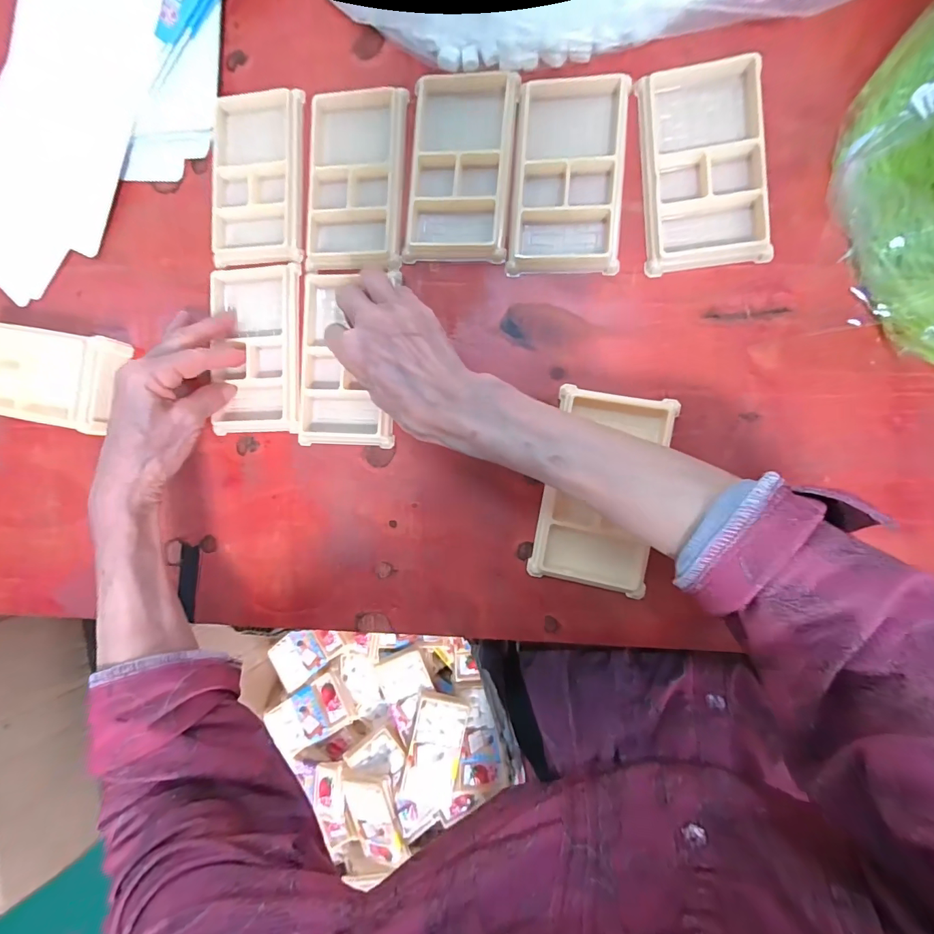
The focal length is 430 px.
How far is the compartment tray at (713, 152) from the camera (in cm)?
29.1
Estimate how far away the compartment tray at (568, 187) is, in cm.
30.7
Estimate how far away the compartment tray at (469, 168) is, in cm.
32.0
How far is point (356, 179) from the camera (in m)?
0.328
